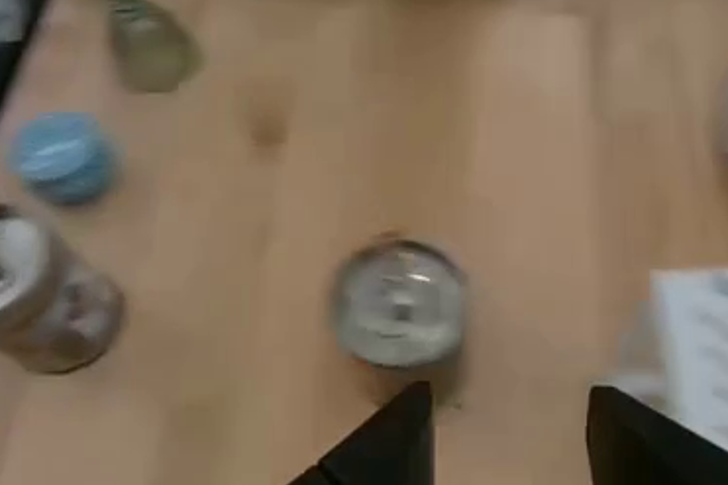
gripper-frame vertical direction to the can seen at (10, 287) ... down
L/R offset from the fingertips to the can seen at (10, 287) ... 9.9 inches left
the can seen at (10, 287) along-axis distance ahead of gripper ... 9.0 inches
